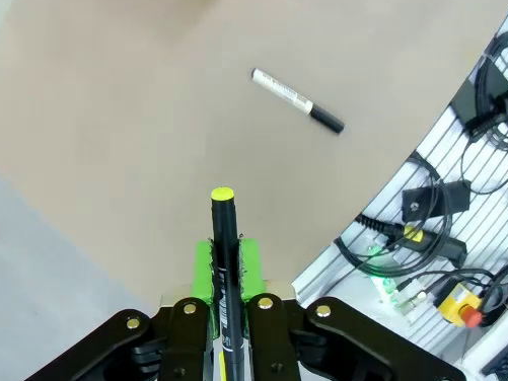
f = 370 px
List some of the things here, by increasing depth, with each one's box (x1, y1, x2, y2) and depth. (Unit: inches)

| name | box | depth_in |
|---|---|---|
| white black marker | [251, 68, 345, 134] | 17.8 |
| yellow object | [438, 284, 482, 327] | 22.1 |
| yellow object | [404, 226, 424, 243] | 22.9 |

